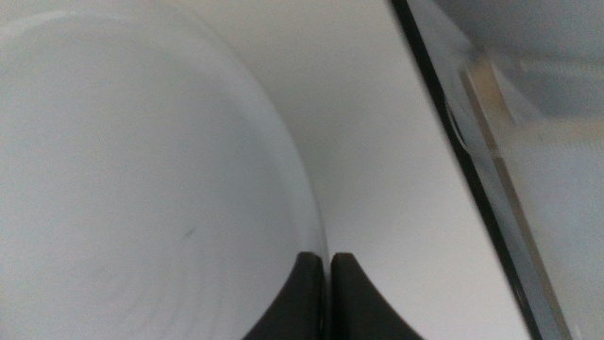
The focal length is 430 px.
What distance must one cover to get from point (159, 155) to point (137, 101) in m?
0.020

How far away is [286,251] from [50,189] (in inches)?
3.54

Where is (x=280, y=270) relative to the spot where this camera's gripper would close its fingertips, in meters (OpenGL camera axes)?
(-0.014, -0.004, -0.032)

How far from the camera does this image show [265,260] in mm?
151

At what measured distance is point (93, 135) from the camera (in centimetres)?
15.3

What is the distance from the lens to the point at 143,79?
0.149 m

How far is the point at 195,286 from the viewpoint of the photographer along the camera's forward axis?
0.157 m

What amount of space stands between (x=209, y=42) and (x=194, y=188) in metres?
0.063

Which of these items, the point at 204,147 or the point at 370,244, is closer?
the point at 204,147

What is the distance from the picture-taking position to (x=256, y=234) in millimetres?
150

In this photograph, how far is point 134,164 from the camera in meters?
0.152

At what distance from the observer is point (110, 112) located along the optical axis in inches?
5.95

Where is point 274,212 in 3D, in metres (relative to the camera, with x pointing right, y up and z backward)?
(-0.010, -0.015, -0.149)

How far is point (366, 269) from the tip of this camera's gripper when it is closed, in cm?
5.9

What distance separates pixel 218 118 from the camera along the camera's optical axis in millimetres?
149

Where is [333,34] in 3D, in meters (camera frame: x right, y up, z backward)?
(0.012, 0.053, -0.170)

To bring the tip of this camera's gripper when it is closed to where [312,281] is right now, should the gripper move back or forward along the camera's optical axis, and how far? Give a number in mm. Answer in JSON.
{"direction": "back", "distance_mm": 21}

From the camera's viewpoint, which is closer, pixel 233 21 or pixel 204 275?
pixel 204 275

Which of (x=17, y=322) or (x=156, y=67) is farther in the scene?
(x=17, y=322)

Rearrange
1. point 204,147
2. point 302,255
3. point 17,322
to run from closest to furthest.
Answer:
point 302,255
point 204,147
point 17,322

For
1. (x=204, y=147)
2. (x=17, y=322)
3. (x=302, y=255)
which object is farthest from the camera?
(x=17, y=322)

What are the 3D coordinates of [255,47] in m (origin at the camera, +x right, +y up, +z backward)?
(-0.019, 0.050, -0.175)

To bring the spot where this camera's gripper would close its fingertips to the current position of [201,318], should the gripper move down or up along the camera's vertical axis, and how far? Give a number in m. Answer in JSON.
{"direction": "down", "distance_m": 0.024}

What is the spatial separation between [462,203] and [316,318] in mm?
102

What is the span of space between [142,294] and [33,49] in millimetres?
97

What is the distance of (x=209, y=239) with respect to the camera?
0.499 ft

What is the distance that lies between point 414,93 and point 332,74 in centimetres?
3.3
